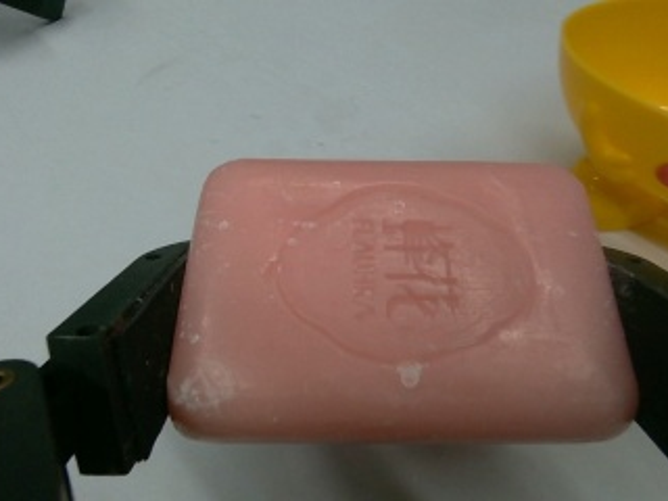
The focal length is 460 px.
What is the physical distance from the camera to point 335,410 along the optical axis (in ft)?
0.22

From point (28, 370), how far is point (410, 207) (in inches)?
2.49

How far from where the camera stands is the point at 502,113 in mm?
199

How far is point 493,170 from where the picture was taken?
8.5cm

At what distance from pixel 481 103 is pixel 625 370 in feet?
0.53

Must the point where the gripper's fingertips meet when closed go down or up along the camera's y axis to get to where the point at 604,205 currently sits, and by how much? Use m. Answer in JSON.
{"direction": "up", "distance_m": 0.022}

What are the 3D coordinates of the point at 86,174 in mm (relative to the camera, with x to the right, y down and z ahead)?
(-107, -33, 199)

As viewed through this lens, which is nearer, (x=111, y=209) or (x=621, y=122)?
(x=621, y=122)

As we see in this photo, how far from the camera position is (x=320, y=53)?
0.24 meters

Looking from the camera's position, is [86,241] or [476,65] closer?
[86,241]

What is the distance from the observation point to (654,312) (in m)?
0.07

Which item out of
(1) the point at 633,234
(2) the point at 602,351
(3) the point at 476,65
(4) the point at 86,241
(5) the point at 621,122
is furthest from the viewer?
(3) the point at 476,65

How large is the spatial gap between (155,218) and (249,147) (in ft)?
0.17

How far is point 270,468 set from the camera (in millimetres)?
127

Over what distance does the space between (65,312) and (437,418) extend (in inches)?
5.70

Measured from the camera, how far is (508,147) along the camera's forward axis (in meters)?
0.19

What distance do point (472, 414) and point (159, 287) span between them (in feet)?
0.18

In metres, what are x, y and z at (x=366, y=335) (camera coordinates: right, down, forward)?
(0.005, 0.013, 0.070)

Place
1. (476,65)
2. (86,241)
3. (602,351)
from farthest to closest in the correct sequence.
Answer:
(476,65) > (86,241) > (602,351)

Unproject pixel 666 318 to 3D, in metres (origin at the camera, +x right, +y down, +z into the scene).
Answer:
(0.052, 0.011, 0.069)

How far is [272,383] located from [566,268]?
0.171 ft

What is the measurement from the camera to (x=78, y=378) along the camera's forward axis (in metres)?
0.07

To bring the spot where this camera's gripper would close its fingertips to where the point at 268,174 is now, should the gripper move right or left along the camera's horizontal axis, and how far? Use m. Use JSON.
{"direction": "left", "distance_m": 0.024}

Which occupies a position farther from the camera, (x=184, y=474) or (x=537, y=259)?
(x=184, y=474)

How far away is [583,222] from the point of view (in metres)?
0.08

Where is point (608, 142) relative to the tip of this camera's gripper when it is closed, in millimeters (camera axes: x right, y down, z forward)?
(67, -37, 15)

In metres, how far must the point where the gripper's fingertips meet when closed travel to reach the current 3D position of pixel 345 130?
0.11
